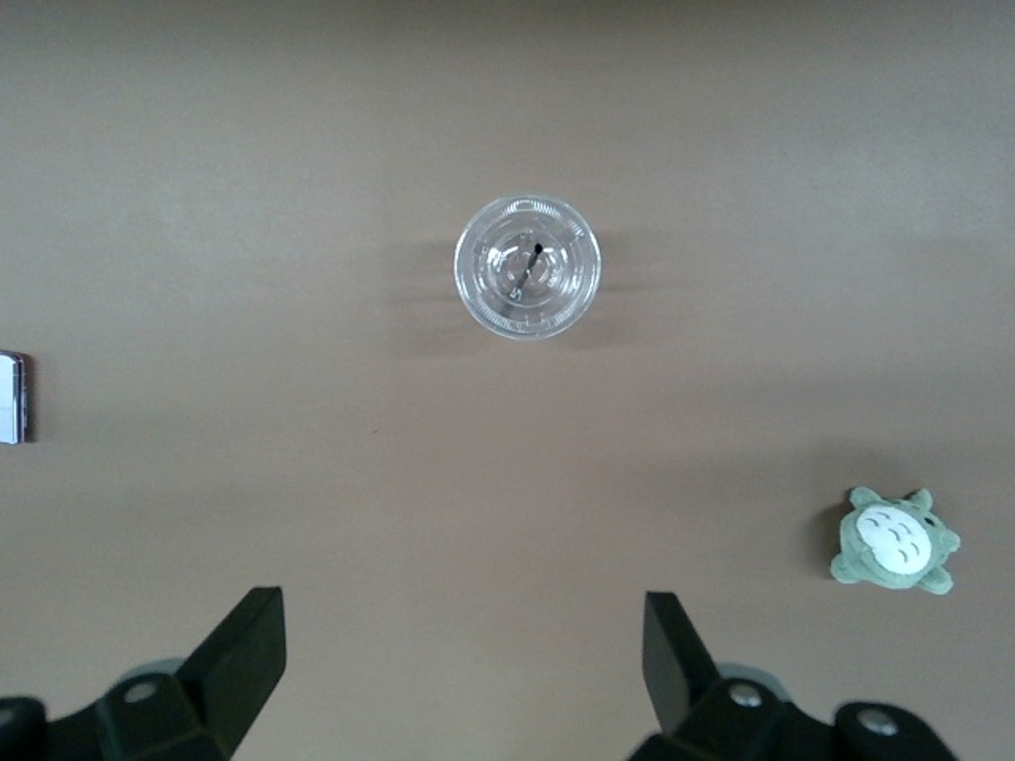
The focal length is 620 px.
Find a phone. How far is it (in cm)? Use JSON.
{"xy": [10, 398], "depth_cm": 56.6}
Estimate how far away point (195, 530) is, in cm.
60.3
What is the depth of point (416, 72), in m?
0.531
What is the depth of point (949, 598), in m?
0.605
